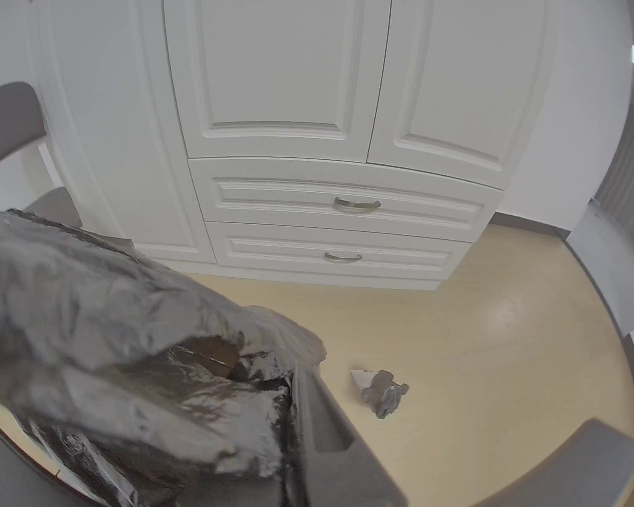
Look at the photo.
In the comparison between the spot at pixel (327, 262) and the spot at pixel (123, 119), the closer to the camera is the spot at pixel (123, 119).
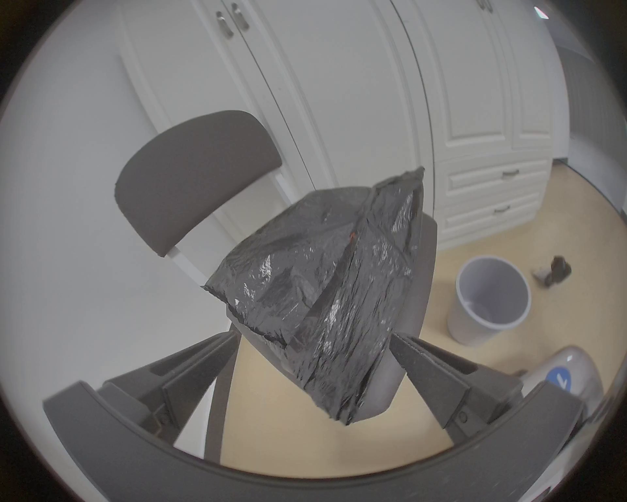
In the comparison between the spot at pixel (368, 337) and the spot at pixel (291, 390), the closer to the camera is the spot at pixel (368, 337).
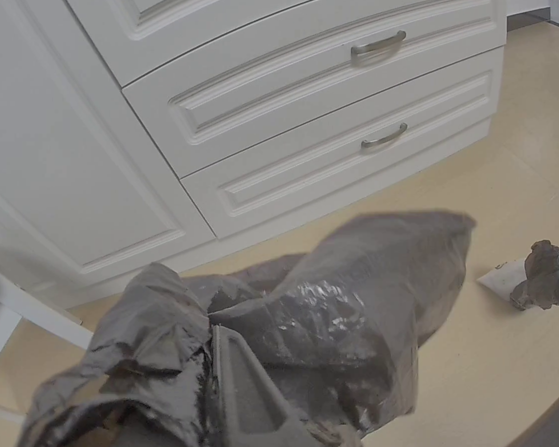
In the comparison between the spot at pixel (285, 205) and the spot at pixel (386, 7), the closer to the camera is the spot at pixel (386, 7).
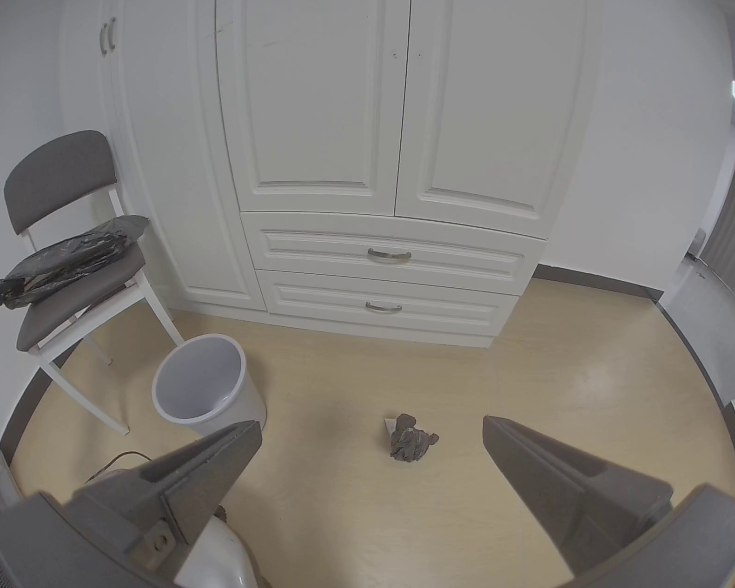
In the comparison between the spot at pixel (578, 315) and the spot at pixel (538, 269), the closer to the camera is the spot at pixel (578, 315).
